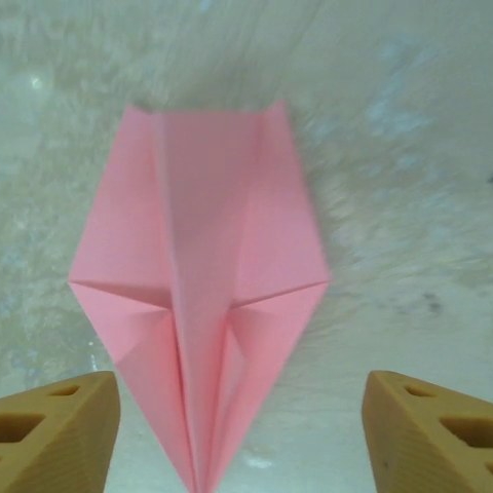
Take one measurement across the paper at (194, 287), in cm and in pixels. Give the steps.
Physical span ≈ 16.8 cm
Edge pixels: (149, 421), (255, 111)
Span in pixels = √((255 − 149)² + (421 − 111)²) = 328 px
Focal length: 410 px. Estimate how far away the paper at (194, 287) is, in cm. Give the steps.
Distance = focal length × physical span ÷ span in pixels = 410 × 16.8 ÷ 328 = 21.0 cm
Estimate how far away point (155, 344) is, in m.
0.202
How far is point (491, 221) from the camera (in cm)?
20.3
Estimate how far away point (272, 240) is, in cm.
21.4
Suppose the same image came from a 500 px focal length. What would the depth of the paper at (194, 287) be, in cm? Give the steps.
Distance = focal length × physical span ÷ span in pixels = 500 × 16.8 ÷ 328 = 25.6 cm
